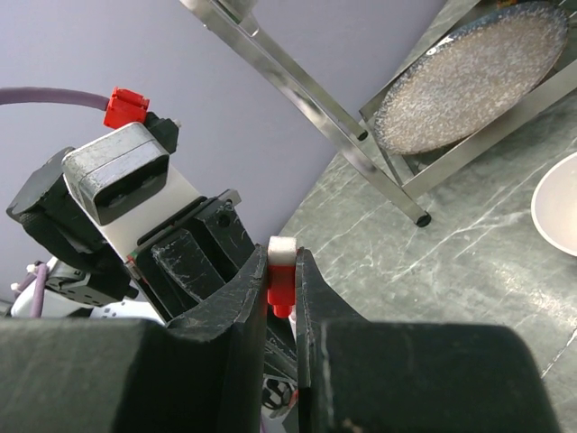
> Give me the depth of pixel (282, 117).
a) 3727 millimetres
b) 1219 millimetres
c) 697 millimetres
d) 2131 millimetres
c)
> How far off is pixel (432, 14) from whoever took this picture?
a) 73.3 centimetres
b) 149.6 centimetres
a)
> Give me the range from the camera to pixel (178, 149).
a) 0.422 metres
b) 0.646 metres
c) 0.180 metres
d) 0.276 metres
b)
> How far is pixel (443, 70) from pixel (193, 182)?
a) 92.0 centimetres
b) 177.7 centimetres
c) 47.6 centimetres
c)
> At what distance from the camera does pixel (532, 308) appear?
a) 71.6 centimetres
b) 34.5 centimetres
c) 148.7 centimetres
b)
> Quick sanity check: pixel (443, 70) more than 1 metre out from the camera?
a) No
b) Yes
a)
